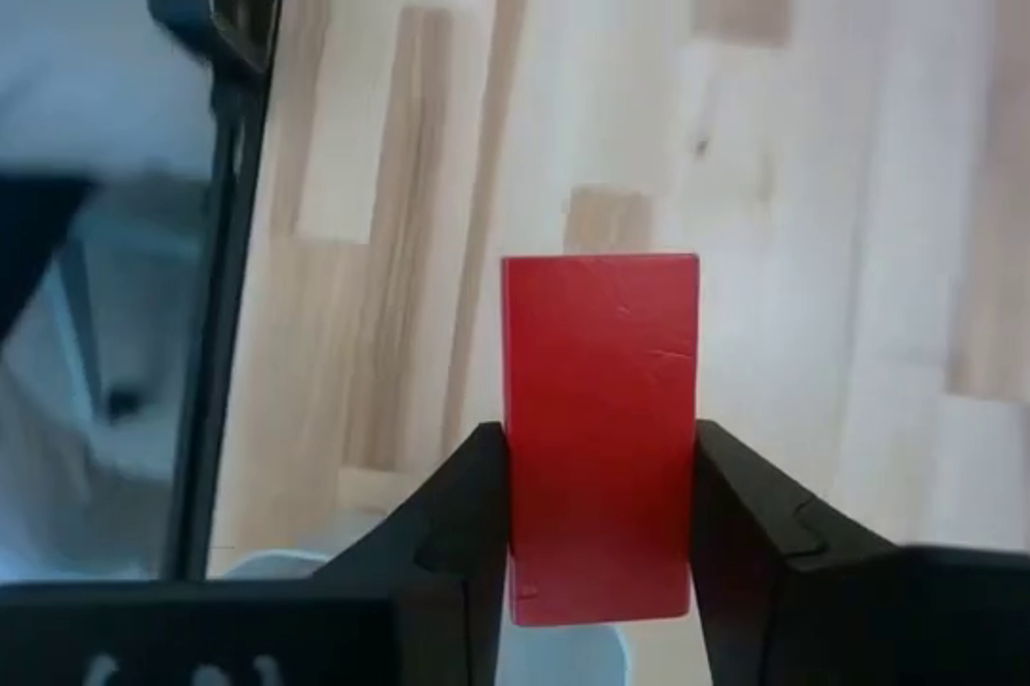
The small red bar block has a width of 3 cm.
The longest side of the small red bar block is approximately 6 cm.
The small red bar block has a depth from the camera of 9 cm.
